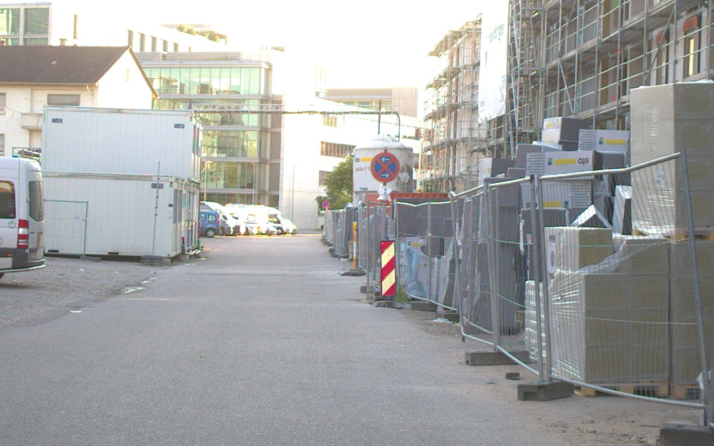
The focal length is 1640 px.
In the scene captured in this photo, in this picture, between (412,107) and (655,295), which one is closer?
(655,295)

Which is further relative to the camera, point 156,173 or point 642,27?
point 156,173

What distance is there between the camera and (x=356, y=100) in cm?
7477

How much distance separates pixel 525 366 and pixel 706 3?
22080 millimetres

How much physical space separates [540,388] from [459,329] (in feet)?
30.6

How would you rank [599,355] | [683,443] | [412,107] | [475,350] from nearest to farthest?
[683,443]
[599,355]
[475,350]
[412,107]

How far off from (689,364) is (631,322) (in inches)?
25.8

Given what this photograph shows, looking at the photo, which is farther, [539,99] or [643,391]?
[539,99]

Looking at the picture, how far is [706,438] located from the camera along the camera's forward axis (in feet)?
37.1

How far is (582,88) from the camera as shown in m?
55.3

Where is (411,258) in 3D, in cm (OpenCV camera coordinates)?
(113, 73, 3432)

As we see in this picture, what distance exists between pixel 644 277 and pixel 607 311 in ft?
1.50

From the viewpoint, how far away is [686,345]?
1497cm

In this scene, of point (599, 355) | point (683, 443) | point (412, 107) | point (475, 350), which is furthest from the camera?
point (412, 107)

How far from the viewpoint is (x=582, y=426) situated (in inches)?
501

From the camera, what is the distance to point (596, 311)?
48.5ft

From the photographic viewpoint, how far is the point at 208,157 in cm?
6629

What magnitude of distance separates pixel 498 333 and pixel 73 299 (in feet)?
40.3

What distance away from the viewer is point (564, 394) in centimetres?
1453

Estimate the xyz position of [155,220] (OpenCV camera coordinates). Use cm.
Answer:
(-696, -9, 5642)

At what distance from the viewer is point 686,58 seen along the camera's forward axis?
42.0 meters

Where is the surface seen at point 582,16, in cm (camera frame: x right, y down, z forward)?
(793, -722, 5786)

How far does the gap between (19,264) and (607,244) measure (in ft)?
66.0
